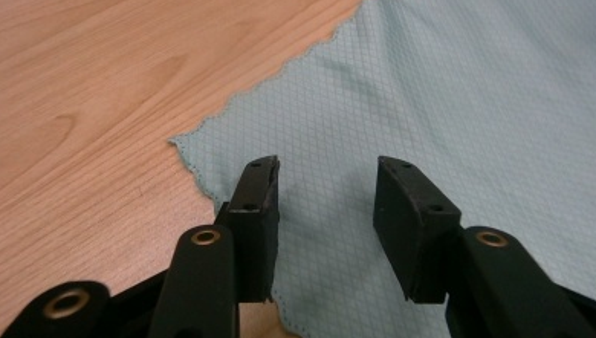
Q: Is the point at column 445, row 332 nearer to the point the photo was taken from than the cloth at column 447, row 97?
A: Yes.
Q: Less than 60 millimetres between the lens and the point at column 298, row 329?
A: No.
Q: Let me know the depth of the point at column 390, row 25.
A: Looks like 14.8 centimetres.
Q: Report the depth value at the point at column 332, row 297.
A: About 10.2 centimetres from the camera.
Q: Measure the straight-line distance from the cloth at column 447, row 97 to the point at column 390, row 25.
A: Estimated: 4.4 centimetres.
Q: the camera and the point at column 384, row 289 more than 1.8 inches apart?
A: Yes.
